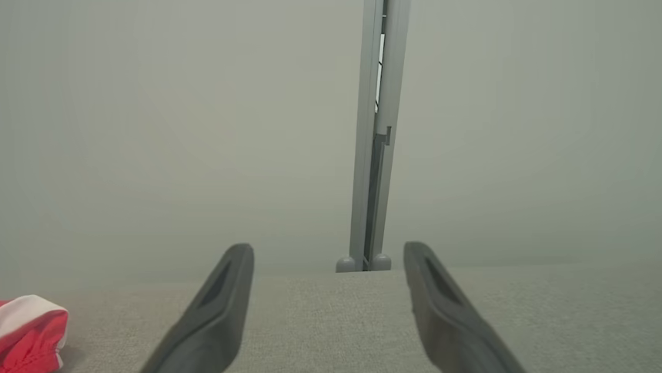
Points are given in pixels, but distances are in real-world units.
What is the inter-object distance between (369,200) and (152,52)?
452 mm

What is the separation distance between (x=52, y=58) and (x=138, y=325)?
481 mm

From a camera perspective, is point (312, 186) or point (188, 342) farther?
point (312, 186)

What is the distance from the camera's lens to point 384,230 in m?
0.772

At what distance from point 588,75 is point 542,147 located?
146 millimetres

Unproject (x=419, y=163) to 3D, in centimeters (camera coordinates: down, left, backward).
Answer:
(-4.3, -16.9, -73.1)

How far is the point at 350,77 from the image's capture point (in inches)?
26.01

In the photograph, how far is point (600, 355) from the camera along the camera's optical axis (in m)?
0.314

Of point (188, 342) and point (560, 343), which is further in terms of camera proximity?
point (560, 343)

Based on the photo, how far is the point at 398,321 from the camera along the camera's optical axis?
0.360 m

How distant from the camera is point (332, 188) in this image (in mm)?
719

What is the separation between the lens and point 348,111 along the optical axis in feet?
2.222

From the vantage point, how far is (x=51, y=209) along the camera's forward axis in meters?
0.671

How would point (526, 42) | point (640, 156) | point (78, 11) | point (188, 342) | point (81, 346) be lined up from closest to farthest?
point (188, 342) < point (81, 346) < point (78, 11) < point (526, 42) < point (640, 156)

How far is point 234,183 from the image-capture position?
0.694 m

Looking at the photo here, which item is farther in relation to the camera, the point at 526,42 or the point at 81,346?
the point at 526,42

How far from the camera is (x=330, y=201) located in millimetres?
727

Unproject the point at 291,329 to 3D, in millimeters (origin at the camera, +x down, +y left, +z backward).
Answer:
(136, 38, -349)

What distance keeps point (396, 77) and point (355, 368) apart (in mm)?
516

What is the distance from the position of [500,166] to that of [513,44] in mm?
220

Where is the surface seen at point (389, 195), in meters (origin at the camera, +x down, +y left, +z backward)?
(0.018, -0.114, -0.748)

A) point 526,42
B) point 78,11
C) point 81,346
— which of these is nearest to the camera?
point 81,346

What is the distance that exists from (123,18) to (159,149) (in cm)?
20.3
